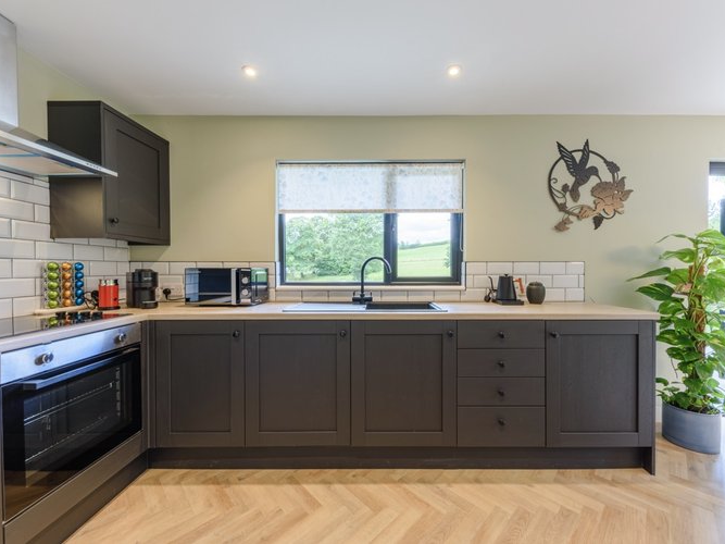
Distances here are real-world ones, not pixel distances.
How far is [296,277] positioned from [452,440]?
62.8 inches

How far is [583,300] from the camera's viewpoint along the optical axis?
255 centimetres

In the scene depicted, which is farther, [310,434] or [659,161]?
[659,161]

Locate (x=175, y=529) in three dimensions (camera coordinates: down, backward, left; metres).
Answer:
(1.19, -1.54, 0.86)

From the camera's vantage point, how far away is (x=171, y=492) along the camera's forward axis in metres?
1.79

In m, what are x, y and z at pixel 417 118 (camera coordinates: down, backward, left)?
(-1.18, -2.55, -0.42)

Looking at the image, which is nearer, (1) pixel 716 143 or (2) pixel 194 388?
(2) pixel 194 388

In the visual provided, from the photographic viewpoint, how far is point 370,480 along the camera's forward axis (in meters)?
1.89

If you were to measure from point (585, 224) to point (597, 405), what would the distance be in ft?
4.34

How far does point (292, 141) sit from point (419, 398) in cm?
203

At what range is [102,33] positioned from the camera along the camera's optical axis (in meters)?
1.66

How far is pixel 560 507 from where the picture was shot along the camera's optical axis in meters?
1.68

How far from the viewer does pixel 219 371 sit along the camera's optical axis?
1.93 m

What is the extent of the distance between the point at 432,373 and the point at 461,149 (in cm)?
168

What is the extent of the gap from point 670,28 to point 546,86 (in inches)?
23.8

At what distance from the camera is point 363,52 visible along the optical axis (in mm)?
1812

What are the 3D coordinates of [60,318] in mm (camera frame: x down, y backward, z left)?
(228, -1646, 1496)

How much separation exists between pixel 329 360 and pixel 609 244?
2.27m

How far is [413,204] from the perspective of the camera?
2592 mm

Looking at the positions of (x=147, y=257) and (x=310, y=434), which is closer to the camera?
(x=310, y=434)

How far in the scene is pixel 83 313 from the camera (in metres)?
1.80
